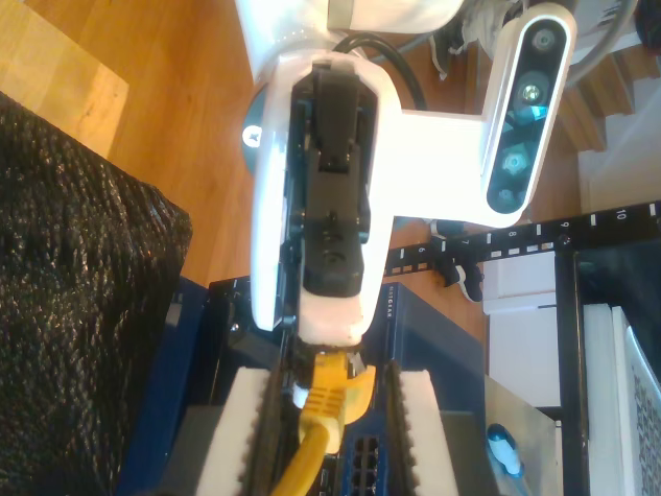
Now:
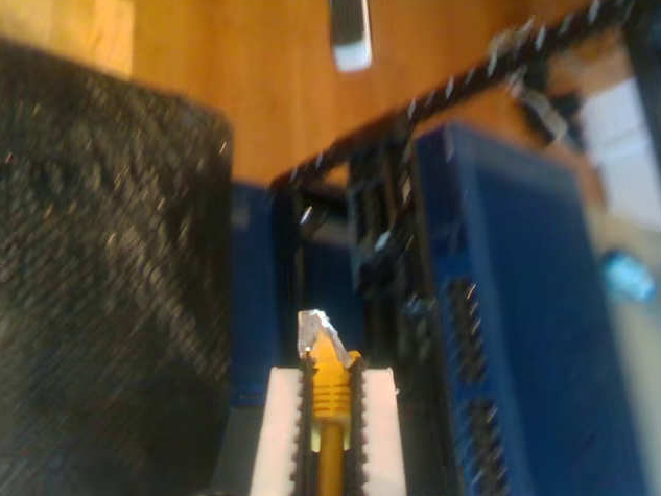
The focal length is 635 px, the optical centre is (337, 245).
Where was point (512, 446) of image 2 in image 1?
out of view
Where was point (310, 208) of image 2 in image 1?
[240, 320]
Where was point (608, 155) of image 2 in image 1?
[494, 309]
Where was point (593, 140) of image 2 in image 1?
[487, 293]
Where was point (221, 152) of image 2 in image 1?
[176, 255]
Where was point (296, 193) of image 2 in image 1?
[232, 302]
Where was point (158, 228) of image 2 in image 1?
[98, 315]
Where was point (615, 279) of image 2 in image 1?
[497, 451]
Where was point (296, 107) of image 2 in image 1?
[229, 195]
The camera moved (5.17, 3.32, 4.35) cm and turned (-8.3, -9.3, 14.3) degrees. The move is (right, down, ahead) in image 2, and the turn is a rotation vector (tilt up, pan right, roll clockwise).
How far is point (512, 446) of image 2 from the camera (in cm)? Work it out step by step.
Match in image 1: out of view, so can't triangulate
Estimated depth ≈ 47.8 cm
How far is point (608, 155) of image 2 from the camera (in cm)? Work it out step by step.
Match in image 1: (494, 309)
Lens distortion: small
With the camera's turn undone = (494, 309) rotated by (8.3, 9.3, -14.3) degrees = (608, 162)
Shift in y = 162 − 155 = 7 px, too small to triangulate
Estimated depth ≈ 332.5 cm
